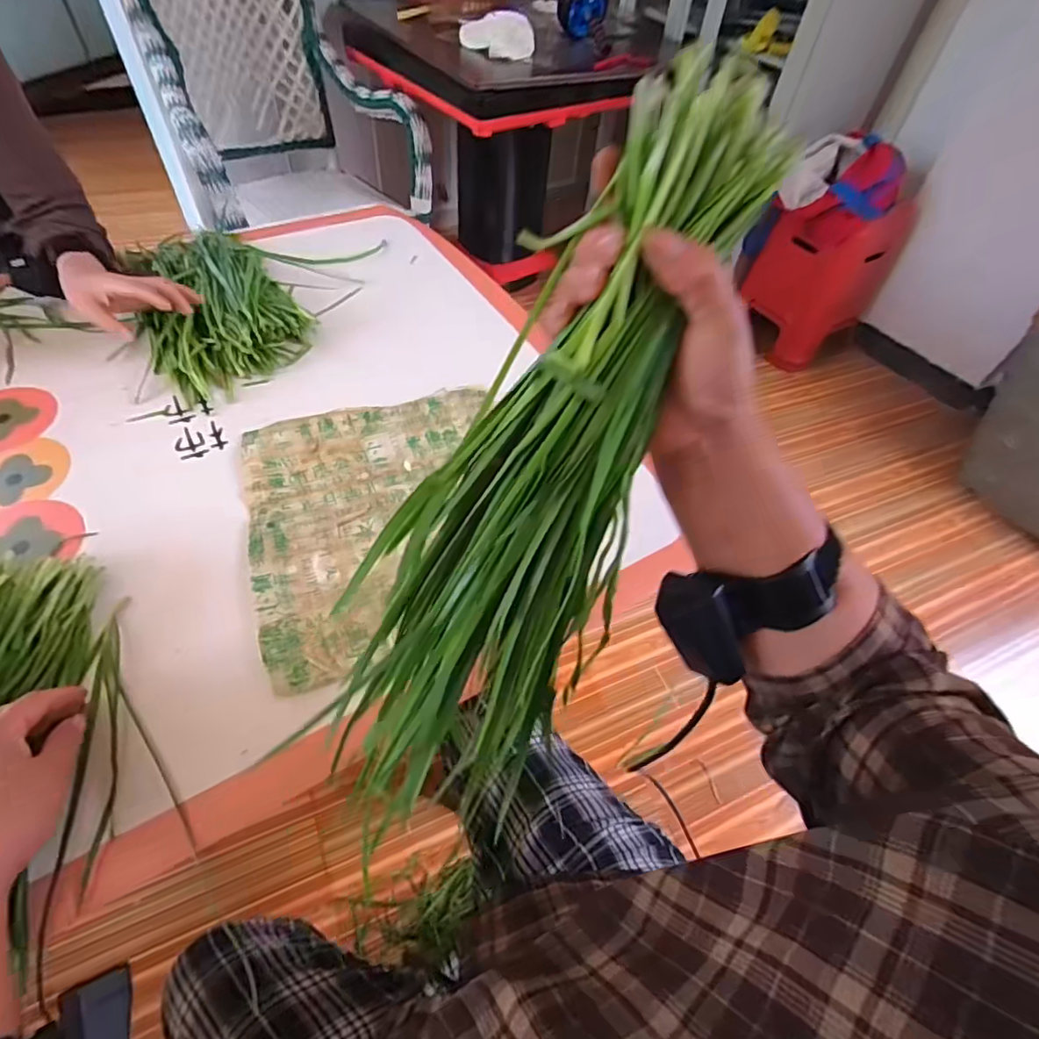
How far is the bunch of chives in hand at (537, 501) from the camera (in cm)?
25.2
